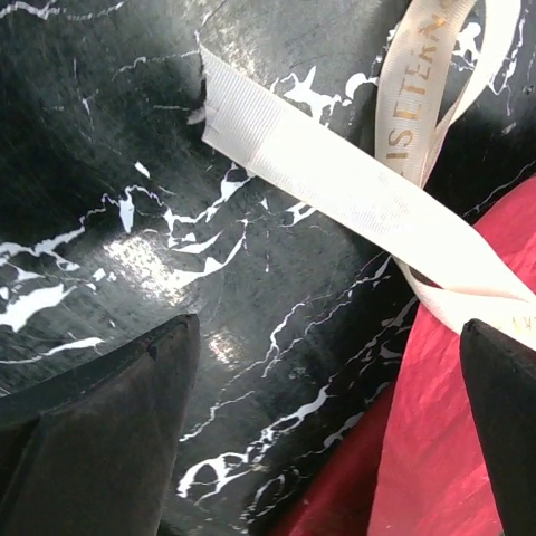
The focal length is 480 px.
Operator question: is the cream ribbon at x=364, y=190 on the right of the gripper? Return a boolean. true
How far does the hand need to go straight ahead to be even with the cream ribbon at x=364, y=190? No need to be exact. 52 millimetres more.
